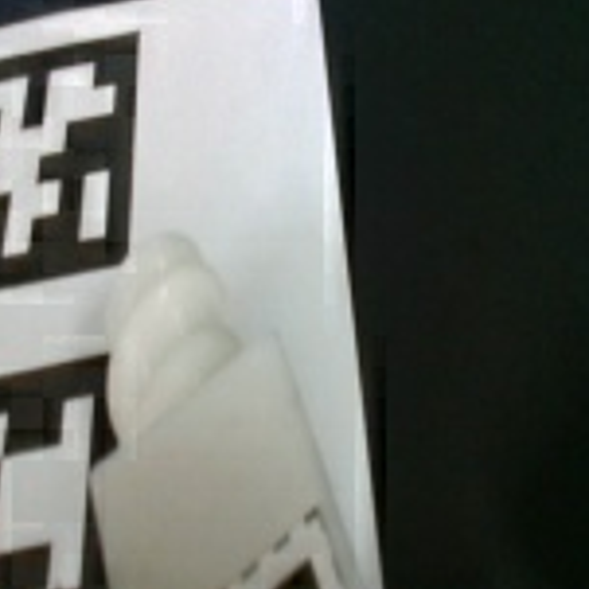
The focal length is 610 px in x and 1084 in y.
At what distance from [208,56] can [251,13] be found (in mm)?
15

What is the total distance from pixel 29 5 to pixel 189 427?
0.12 m

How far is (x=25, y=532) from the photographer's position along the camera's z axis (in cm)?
12.0

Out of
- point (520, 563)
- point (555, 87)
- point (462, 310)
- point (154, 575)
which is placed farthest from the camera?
point (555, 87)

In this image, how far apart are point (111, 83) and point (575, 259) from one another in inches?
4.65

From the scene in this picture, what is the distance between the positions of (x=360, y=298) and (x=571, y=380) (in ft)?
0.14

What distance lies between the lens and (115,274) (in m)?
0.14

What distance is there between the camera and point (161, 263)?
0.360ft

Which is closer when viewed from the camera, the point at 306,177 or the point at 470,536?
the point at 470,536

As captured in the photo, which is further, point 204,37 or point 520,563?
point 204,37

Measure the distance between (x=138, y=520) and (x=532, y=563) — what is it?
0.07 meters

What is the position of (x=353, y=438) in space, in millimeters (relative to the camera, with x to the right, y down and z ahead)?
(12, 16, 122)

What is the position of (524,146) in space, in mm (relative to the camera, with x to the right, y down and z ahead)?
(55, -20, 148)

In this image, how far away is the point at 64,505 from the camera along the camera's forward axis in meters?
0.12

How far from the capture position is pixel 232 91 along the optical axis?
6.38 inches

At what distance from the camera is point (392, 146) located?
0.15m

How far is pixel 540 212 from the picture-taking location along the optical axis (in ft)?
0.46

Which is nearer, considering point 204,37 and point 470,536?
point 470,536

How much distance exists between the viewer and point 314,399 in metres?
0.13

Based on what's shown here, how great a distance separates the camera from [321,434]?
0.402ft

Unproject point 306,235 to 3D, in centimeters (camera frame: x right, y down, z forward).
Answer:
(0.3, -0.8, 14.2)

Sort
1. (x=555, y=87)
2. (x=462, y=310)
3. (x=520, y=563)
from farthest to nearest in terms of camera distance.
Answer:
(x=555, y=87)
(x=462, y=310)
(x=520, y=563)

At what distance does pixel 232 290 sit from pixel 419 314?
0.135ft
